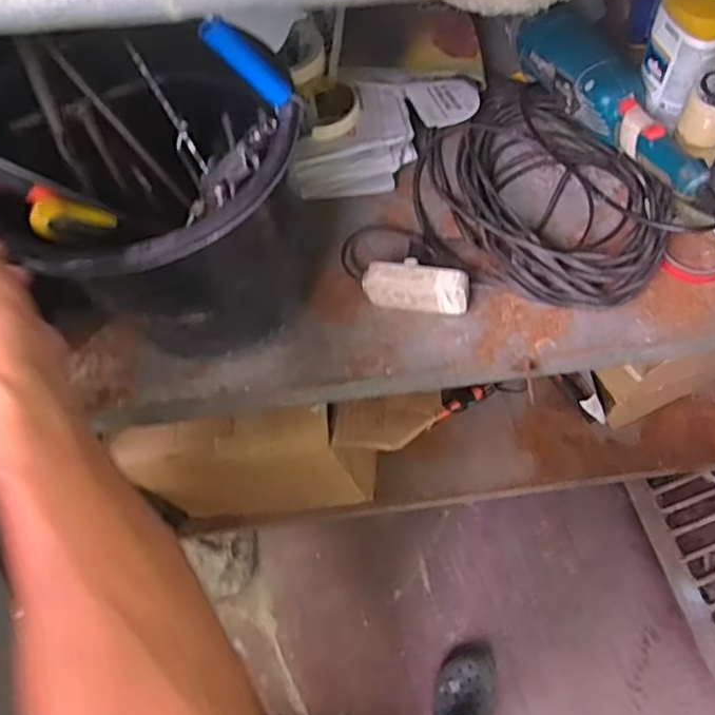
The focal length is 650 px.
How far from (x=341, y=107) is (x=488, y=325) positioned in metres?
0.325

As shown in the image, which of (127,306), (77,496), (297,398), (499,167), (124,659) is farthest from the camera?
(499,167)

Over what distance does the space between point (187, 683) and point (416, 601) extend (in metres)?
1.138

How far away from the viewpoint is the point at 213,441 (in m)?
0.940

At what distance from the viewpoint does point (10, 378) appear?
37.2cm

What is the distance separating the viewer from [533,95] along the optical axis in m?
0.771

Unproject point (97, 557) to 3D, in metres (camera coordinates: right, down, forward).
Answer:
(-0.120, 0.095, 0.350)

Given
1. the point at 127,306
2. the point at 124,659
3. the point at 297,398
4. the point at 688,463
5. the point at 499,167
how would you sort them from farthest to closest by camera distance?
the point at 688,463 > the point at 499,167 > the point at 297,398 > the point at 127,306 > the point at 124,659

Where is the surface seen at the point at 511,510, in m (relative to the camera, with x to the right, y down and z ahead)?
(0.342, 0.326, 1.369)

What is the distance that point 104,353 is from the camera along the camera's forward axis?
0.737 m

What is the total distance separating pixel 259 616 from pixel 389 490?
506 mm

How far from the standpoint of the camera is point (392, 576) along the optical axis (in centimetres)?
142.6

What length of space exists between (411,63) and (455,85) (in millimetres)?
77

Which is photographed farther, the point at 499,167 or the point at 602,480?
the point at 602,480

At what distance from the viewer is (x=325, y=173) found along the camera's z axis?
0.748 metres

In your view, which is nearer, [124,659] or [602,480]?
[124,659]

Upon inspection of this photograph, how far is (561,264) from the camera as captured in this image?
639mm

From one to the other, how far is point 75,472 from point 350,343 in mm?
361

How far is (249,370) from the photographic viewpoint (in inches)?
27.34

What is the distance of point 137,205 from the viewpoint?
2.140 ft

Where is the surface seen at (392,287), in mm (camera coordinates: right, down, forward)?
(43, -74, 674)

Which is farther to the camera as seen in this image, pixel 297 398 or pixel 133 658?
pixel 297 398

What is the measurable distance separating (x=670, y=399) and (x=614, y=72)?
625 millimetres
